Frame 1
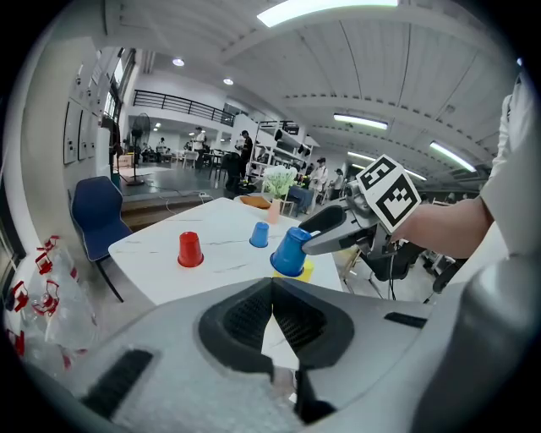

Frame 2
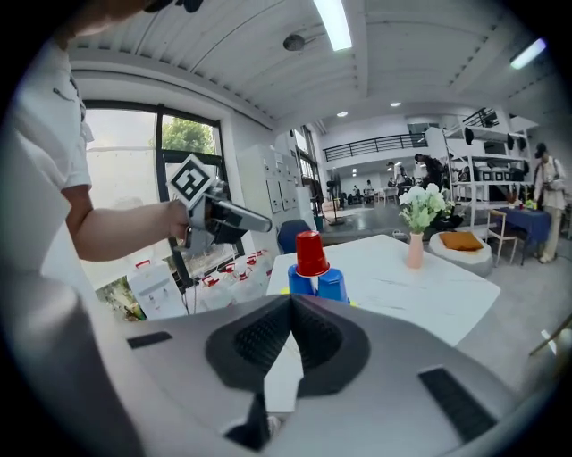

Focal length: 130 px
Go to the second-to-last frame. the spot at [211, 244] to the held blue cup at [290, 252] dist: 0.30 m.
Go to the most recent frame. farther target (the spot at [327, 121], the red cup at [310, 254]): The spot at [327, 121].
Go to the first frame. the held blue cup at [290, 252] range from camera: 0.22 m.
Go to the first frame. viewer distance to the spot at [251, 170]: 3.03 m.
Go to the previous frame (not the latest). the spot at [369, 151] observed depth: 4.18 m.
